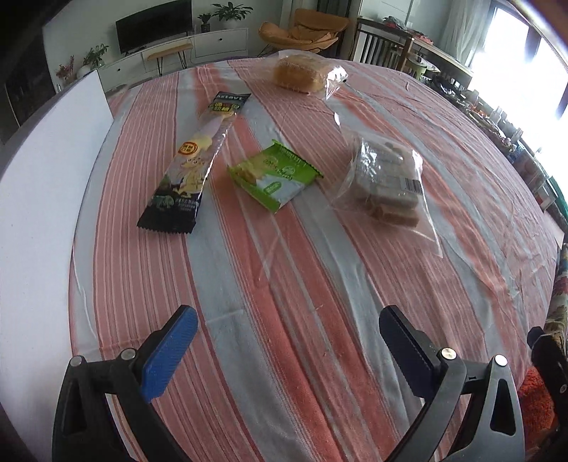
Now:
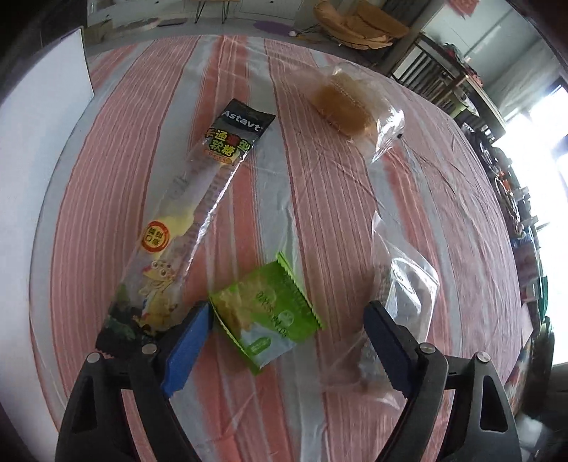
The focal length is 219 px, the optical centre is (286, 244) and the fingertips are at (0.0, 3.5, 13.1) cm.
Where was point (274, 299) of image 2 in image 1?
[276, 161]
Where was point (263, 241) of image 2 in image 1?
[262, 145]
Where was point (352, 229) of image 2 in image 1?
[326, 132]
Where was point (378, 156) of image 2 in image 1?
[330, 94]
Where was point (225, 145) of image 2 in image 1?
[222, 107]
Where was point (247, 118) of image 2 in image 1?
[232, 96]
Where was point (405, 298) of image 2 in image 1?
[382, 149]
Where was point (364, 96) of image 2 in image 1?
[304, 61]
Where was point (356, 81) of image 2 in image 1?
[296, 55]
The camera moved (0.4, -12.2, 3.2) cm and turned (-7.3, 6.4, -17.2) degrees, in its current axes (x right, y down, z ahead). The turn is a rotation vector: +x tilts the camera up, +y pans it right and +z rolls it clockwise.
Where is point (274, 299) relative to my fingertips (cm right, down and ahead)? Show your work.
Same point in image 1: (276, 161)
Lens distortion: small
Corrected for the turn = (276, 161) rotated by (7.3, -6.4, 17.2) degrees = (281, 124)
Disparity in y = 124 − 299 = -175 px
Pixels from centre = 124 − 244 = -120 px
Depth = (focal length × move down − pixels from centre × move ahead) ÷ disparity = (219 × (-12.2) − (-120) × 3.2) ÷ (-175) = (-2671.8 − (-384)) ÷ (-175) = -2287.8 ÷ (-175) = 13.1 cm
Right of the camera = (x − centre x) × depth ÷ focal length = (274 − 286) × 13.1 ÷ 219 = -0.7 cm
Down from the camera = (y − centre y) × depth ÷ focal length = (299 − 244) × 13.1 ÷ 219 = 3.3 cm
Offset = (right, down, depth) − fingertips = (-0.7, 3.3, 13.1) − (0.0, 3.5, 13.1) = (-0.7, -0.2, 0.0) cm
Would the fingertips close on that exact spot? yes
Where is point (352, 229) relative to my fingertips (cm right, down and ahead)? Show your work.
Same point in image 1: (326, 132)
Lens distortion: too large to triangulate
Depth ≈ 17.2 cm
Right of the camera = (x − centre x) × depth ÷ focal length = (352 − 286) × 17.2 ÷ 219 = 5.2 cm
Down from the camera = (y − centre y) × depth ÷ focal length = (229 − 244) × 17.2 ÷ 219 = -1.2 cm
Offset = (right, down, depth) − fingertips = (5.2, -1.2, 17.2) − (0.0, 3.5, 13.1) = (5.2, -4.7, 4.1) cm
Would the fingertips close on that exact spot? no
